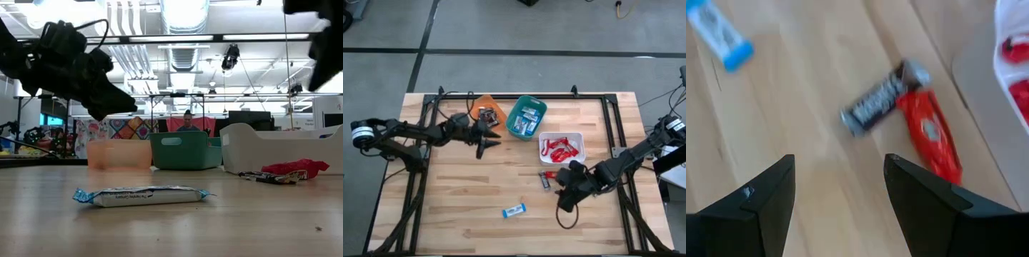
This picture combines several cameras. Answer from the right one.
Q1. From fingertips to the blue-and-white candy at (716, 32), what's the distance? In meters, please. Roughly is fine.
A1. 0.22

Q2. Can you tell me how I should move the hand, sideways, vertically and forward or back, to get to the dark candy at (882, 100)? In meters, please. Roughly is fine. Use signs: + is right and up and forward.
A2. [0.04, 0.00, 0.11]

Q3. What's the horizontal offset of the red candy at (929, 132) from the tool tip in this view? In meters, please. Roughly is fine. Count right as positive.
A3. 0.08

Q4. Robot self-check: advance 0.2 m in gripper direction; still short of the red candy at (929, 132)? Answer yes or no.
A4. no

